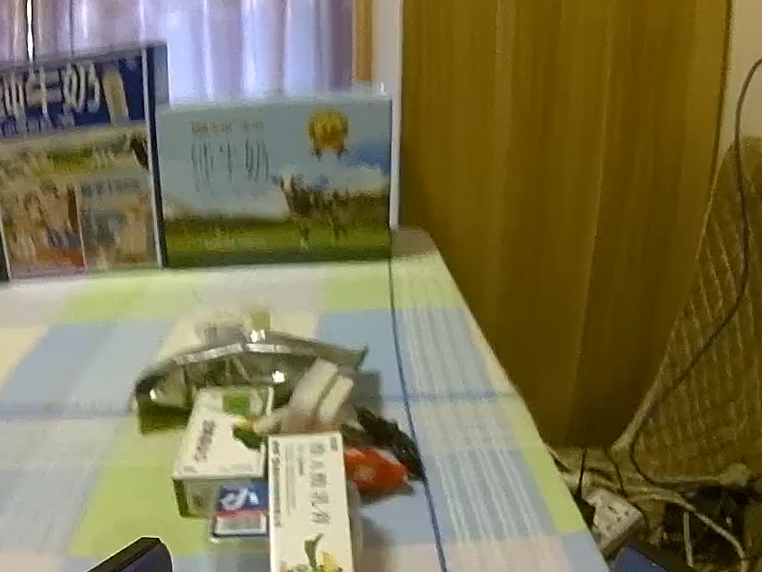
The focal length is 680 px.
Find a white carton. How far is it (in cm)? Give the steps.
Position in the image: (312, 550)
Opposite edges: (270, 555), (354, 551)
Apparent span = sqrt((354 - 270)^2 + (555 - 551)^2) = 84 px
Real span ≈ 4.1 cm
Depth = focal length * real span / apparent span = 680 * 4.1 / 84 = 33.2 cm
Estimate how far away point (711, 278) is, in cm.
89.3
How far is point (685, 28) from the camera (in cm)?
85.2
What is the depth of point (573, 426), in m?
1.164
